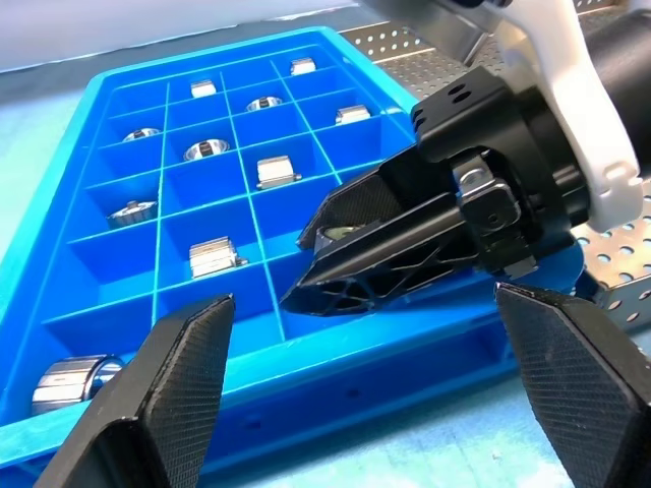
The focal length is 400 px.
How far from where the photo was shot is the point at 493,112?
11.2 centimetres

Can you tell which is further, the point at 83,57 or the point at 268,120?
the point at 83,57

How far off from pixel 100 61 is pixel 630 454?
0.70 meters

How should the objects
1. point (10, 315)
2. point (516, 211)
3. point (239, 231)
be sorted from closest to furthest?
point (516, 211) < point (10, 315) < point (239, 231)

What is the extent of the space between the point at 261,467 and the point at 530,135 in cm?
16.2

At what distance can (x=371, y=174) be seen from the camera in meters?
0.16

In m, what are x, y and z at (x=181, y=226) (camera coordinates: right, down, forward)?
(-0.079, -0.011, 0.221)

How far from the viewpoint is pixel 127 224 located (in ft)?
0.82

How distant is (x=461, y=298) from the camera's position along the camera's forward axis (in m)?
0.14

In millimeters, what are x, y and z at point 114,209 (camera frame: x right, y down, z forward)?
(-133, -23, 252)

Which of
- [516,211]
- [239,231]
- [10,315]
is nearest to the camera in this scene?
[516,211]

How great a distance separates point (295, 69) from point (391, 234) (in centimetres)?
28.8

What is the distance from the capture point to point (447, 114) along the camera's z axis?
0.393 ft

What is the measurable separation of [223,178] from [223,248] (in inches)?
2.48

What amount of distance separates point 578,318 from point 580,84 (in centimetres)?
6.6

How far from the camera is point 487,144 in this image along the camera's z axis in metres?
0.11

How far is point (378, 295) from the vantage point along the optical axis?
13.6cm

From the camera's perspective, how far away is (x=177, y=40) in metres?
0.61

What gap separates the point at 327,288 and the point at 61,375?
111 millimetres

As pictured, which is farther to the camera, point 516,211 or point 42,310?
point 42,310

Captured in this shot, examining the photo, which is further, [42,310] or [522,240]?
[42,310]

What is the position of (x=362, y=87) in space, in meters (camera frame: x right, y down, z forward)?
(0.027, -0.118, 0.296)

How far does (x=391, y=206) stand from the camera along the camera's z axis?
0.16 meters
